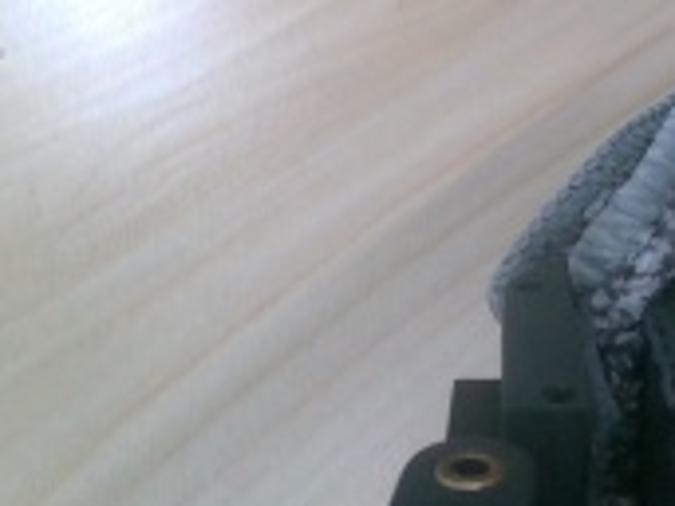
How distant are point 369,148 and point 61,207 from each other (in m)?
0.066

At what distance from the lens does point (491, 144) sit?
20.3cm

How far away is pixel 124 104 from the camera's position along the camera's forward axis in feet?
0.700

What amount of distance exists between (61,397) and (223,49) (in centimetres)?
9.6

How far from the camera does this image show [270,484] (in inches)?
6.19

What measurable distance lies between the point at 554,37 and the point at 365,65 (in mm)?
52

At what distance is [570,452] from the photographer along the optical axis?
2.96 inches

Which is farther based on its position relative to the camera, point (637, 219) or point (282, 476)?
point (282, 476)

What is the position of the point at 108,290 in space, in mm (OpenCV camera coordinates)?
(-44, 8, 183)

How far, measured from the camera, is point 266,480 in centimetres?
15.8

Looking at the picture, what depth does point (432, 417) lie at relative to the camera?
163mm

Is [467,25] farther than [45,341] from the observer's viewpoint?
Yes

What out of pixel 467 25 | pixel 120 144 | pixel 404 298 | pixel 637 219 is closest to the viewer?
pixel 637 219

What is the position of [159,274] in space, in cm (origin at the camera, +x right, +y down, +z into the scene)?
(-3.5, 0.5, 18.5)

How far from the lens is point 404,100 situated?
212 mm

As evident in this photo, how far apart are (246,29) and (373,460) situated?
0.394 ft

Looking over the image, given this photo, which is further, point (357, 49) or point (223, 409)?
point (357, 49)

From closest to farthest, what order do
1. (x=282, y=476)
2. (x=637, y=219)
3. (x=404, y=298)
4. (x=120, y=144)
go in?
(x=637, y=219) < (x=282, y=476) < (x=404, y=298) < (x=120, y=144)

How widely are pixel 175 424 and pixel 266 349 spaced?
0.85 inches

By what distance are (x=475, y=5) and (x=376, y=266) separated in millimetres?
90

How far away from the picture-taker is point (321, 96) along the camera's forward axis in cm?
21.3

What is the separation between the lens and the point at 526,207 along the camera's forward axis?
0.191 meters

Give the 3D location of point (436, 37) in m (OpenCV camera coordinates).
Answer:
(0.026, -0.056, 0.225)
